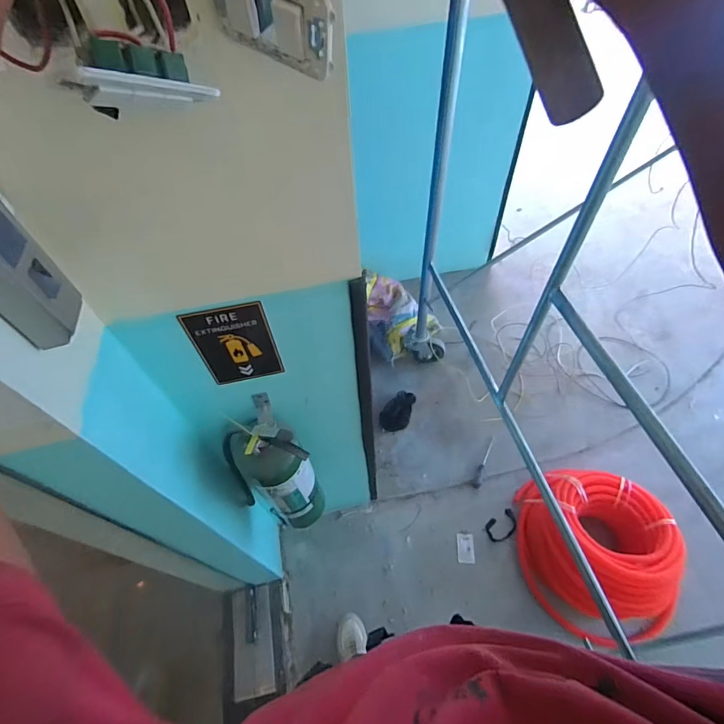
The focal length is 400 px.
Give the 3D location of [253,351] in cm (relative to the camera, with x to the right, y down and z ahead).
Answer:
(-18.6, -1.8, 67.9)

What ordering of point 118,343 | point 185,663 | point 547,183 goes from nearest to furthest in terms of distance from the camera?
point 118,343, point 185,663, point 547,183

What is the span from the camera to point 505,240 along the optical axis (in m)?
2.137

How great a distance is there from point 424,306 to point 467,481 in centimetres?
69.0

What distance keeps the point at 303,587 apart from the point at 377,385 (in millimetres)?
833

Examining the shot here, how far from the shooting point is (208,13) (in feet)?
1.111

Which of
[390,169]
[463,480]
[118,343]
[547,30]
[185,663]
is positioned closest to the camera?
[547,30]

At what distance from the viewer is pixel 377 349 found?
178.8 centimetres

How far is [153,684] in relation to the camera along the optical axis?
45.56 inches

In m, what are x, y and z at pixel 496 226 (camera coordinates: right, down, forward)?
(0.673, -0.676, 1.979)

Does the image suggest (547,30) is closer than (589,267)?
Yes

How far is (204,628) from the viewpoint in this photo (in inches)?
48.40

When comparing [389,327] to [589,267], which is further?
[589,267]

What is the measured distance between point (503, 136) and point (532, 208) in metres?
0.697

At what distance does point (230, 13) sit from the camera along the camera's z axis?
322mm

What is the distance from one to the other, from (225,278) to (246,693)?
1.243 metres

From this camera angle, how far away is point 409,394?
1735 mm

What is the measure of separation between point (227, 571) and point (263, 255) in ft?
3.271

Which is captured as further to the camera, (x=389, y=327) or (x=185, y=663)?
(x=389, y=327)

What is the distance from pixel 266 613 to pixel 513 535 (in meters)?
0.857

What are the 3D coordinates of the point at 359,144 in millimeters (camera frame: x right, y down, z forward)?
(-11, -1029, 1876)

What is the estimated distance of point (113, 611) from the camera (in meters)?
1.232

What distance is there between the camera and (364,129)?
1825 mm
